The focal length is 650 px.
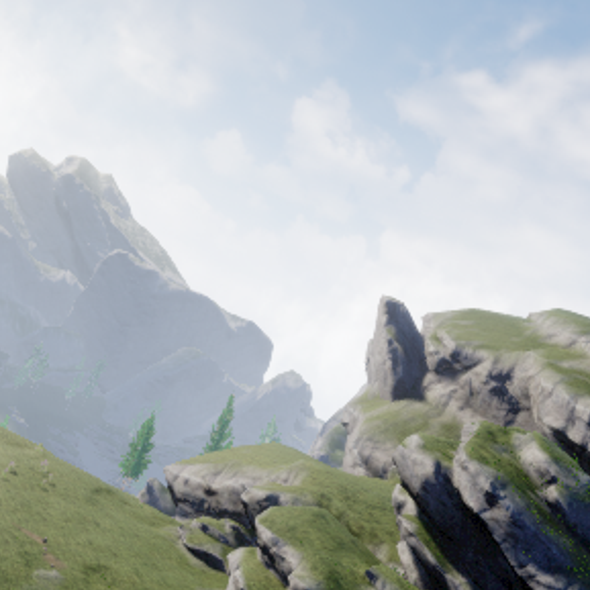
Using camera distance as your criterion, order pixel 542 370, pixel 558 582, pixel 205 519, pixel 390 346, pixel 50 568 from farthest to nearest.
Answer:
pixel 390 346 > pixel 542 370 > pixel 205 519 > pixel 50 568 > pixel 558 582

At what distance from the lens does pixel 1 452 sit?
48.8 meters

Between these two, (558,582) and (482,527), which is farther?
(482,527)

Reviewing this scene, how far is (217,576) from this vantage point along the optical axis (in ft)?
149

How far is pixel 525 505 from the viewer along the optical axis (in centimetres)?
3626

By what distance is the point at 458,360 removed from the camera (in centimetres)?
7303

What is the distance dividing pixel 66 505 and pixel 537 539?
27905 mm

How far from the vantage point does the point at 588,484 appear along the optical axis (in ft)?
125

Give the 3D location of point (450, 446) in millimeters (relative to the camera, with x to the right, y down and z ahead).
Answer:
(9134, 8675, 44255)

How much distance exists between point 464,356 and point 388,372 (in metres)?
8.37

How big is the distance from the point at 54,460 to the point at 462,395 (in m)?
39.6

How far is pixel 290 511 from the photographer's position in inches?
1707

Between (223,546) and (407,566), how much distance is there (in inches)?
525

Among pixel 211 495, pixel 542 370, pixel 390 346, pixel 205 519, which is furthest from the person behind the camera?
pixel 390 346

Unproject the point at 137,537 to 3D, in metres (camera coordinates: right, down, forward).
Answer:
(-10.44, 15.06, 45.01)

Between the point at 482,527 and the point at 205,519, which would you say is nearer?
the point at 482,527

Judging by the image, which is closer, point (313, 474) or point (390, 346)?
point (313, 474)

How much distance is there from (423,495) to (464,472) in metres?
3.78

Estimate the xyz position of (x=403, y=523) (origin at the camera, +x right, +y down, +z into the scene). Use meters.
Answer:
(5.71, 12.31, 41.29)

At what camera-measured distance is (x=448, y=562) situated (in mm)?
39231

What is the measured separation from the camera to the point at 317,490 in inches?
1983

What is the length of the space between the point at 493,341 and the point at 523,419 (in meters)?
10.4

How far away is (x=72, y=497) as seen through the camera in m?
46.6
